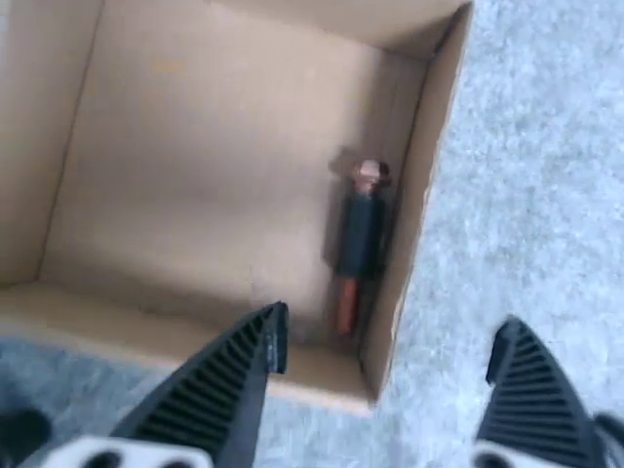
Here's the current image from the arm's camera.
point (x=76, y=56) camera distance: 7 in.
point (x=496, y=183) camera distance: 8 in.
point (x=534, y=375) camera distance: 4 in.
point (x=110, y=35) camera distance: 8 in.
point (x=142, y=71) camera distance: 8 in.
